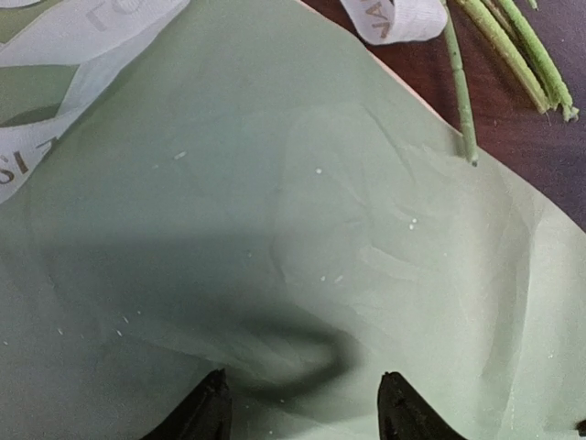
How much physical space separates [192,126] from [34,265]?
70 mm

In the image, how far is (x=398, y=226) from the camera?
10.9cm

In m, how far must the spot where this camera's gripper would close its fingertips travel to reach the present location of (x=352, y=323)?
0.029

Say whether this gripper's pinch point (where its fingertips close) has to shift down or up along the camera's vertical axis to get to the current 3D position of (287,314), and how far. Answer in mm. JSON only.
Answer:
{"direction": "up", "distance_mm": 25}

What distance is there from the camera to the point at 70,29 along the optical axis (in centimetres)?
6.5

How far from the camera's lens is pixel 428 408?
0.068 metres

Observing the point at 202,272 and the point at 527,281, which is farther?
the point at 527,281

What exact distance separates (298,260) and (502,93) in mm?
134

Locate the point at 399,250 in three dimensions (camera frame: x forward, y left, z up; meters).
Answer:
(0.110, -0.036, -0.008)

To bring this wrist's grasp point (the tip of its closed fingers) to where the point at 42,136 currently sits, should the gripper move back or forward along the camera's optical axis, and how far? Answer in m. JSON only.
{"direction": "back", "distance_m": 0.021}

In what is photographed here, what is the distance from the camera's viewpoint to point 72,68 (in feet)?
0.238

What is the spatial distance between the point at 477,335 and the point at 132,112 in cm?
17.1

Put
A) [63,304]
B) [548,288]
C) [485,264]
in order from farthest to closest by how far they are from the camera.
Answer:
[548,288], [485,264], [63,304]

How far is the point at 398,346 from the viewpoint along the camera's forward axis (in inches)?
4.47

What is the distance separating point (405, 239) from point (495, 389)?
0.392 ft

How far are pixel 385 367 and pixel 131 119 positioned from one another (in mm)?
128

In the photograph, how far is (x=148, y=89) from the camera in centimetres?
8.2

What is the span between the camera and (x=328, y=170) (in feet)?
0.329

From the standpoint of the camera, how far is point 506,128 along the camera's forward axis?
127 millimetres

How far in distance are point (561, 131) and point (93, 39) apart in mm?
251

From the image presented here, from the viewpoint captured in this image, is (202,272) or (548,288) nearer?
(202,272)

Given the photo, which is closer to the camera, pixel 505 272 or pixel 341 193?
pixel 341 193

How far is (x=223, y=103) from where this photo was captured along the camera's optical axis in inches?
3.51

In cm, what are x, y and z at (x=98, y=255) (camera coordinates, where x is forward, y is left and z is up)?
(8.1, 6.2, -0.8)

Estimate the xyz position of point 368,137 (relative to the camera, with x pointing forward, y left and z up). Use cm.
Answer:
(10.4, -2.4, 3.2)

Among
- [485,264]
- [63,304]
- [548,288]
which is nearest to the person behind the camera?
[63,304]

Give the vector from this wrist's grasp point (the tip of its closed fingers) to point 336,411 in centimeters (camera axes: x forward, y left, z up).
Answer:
(1.4, -1.3, -1.9)
